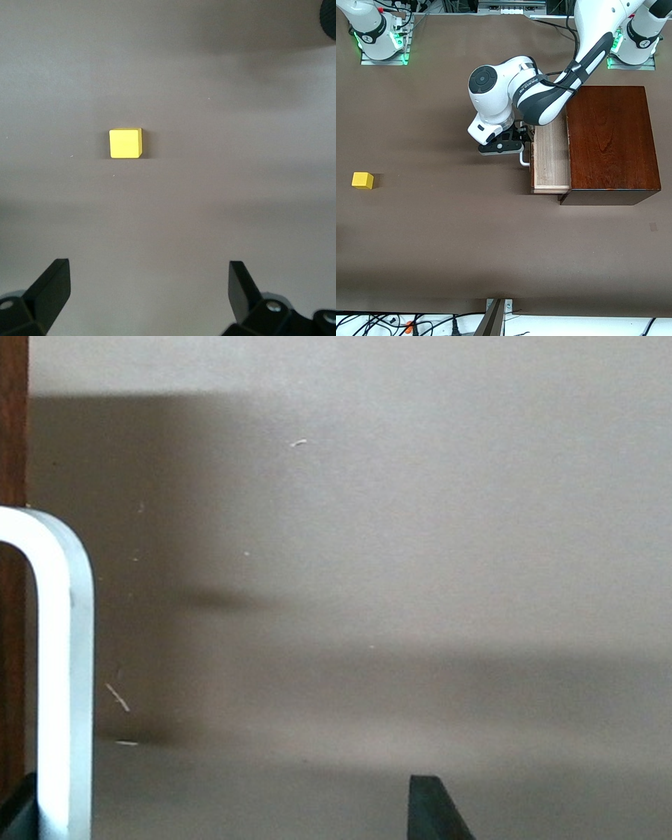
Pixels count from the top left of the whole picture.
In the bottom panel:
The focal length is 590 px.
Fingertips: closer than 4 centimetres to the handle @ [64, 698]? no
